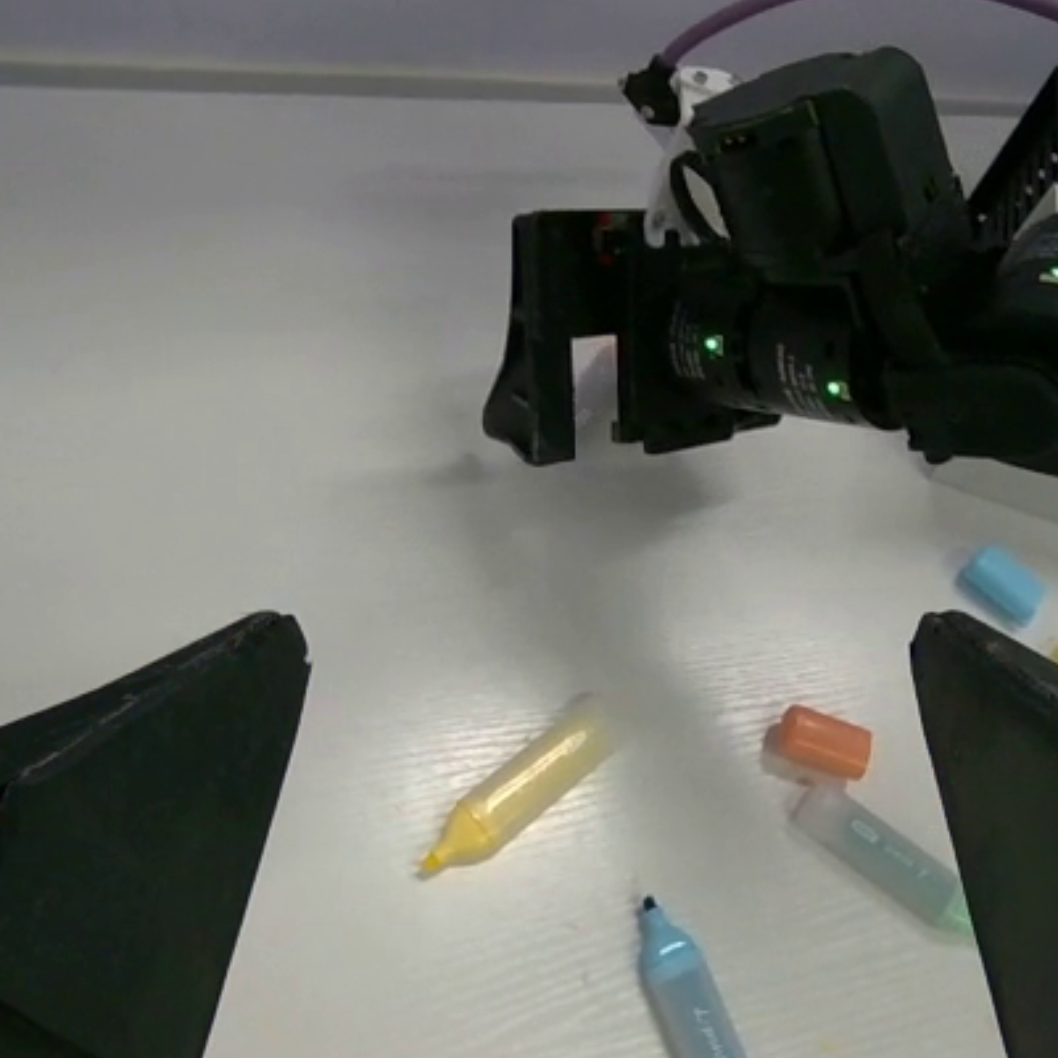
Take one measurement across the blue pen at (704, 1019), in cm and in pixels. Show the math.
Physical size ≈ 2.5 cm
Edge pixels: (665, 1036), (726, 1010)
Size in the image = √((726 − 665)² + (1036 − 1010)²) = 66 px
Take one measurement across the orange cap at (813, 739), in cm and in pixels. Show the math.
Physical size ≈ 4.2 cm
Edge pixels: (777, 726), (866, 759)
Size in the image = √((866 − 777)² + (759 − 726)²) = 95 px
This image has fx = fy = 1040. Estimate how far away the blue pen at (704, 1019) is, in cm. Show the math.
Depth = focal length × physical size / size in the image = 1040 × 2.5 / 66 = 39.4 cm
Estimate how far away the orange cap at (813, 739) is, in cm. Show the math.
Depth = focal length × physical size / size in the image = 1040 × 4.2 / 95 = 46.0 cm
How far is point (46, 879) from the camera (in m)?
0.089
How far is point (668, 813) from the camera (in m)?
0.433
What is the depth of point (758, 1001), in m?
0.404
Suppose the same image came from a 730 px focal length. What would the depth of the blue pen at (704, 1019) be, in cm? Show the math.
Depth = focal length × physical size / size in the image = 730 × 2.5 / 66 = 27.7 cm
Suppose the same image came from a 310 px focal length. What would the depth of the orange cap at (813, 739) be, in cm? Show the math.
Depth = focal length × physical size / size in the image = 310 × 4.2 / 95 = 13.7 cm
